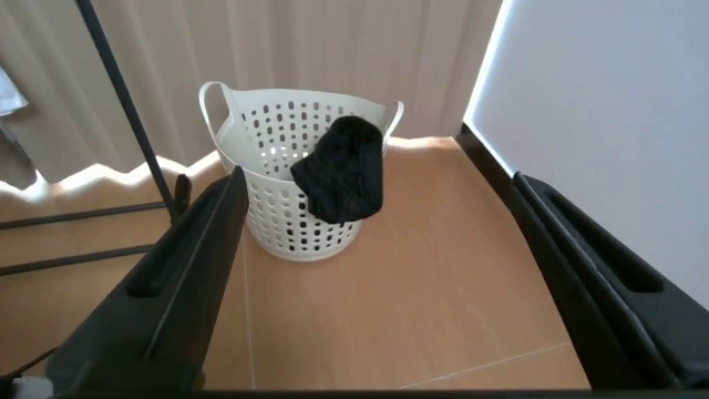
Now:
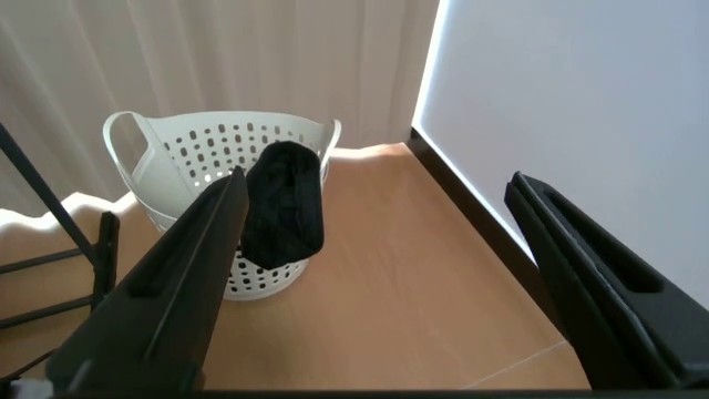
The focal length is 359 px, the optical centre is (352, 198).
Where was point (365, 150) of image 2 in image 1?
[415, 140]
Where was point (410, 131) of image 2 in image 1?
[461, 126]
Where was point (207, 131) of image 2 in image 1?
[278, 106]
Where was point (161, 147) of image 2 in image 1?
[239, 117]
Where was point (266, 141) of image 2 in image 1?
[329, 120]
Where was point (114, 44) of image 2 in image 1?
[208, 25]
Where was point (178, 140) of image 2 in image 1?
[253, 112]
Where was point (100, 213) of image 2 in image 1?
[176, 175]
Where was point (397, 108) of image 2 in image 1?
[450, 102]
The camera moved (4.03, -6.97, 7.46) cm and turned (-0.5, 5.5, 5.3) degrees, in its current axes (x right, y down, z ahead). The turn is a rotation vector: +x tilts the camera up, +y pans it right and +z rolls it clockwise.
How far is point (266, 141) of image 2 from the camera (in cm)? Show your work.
Match in image 1: (329, 120)
Lens distortion: small
Corrected for the turn = (329, 120) rotated by (0.5, -5.5, -5.3) degrees = (287, 120)
Parallax in x = 287 - 266 = 21 px
Pixels from centre = 287 - 352 = -65 px
Depth = (focal length * move right - pixels from centre * move ahead) / parallax = (359 * 4.03 - (-65) * 7.46) / 21 = (1446.77 - (-484.9)) / 21 = 1931.67 / 21 = 92.0 cm
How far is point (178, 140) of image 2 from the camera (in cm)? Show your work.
Match in image 1: (253, 112)
Lens distortion: small
Corrected for the turn = (253, 112) rotated by (0.5, -5.5, -5.3) degrees = (207, 117)
Parallax in x = 207 - 178 = 29 px
Pixels from centre = 207 - 352 = -145 px
Depth = (focal length * move right - pixels from centre * move ahead) / parallax = (359 * 4.03 - (-145) * 7.46) / 29 = (1446.77 - (-1081.7)) / 29 = 2528.47 / 29 = 87.2 cm
